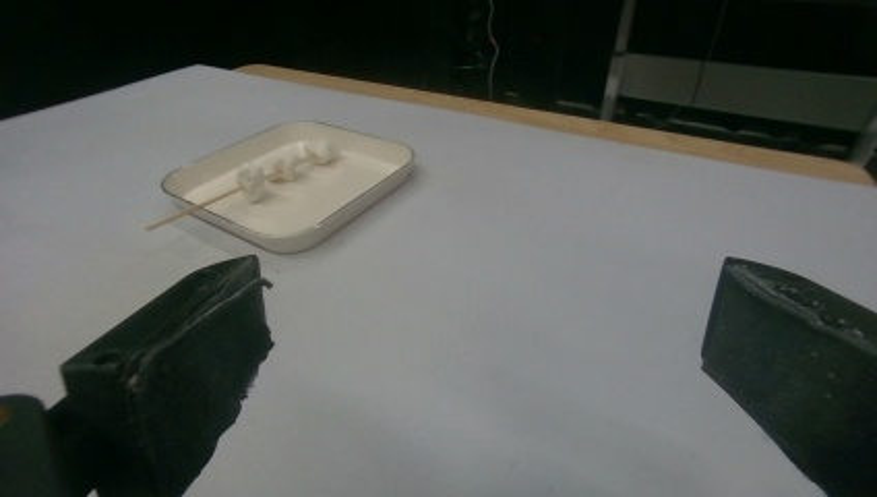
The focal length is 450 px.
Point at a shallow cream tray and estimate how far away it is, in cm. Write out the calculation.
Pixel: (309, 206)
Edges: (209, 223), (393, 143)
Size in the image = √((393 - 209)² + (223 - 143)²) = 201 px
Actual size ≈ 15.6 cm
Depth = focal length · actual size / size in the image = 450 · 15.6 / 201 = 34.9 cm
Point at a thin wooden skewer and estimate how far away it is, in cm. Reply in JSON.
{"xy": [271, 177], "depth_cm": 36.4}
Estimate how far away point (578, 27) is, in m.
1.583
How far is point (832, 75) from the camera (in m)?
1.316
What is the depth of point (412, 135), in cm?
43.2
